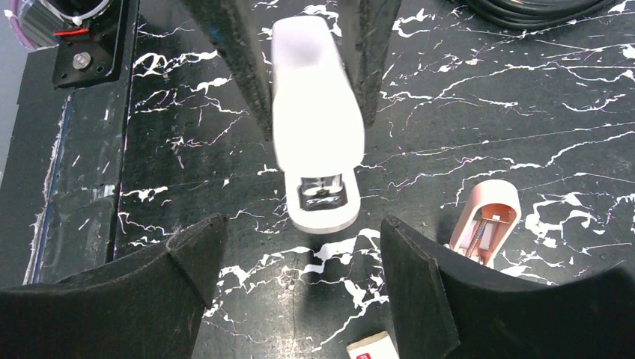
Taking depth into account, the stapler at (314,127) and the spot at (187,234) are 60 millimetres apart.
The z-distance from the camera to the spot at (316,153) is 96 millimetres.
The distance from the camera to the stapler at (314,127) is 98 millimetres.
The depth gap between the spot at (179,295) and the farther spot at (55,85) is 225 millimetres.
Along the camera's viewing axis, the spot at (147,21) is 332 millimetres out.
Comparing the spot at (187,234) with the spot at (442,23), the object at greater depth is the spot at (442,23).
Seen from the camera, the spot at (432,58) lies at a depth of 263 millimetres.
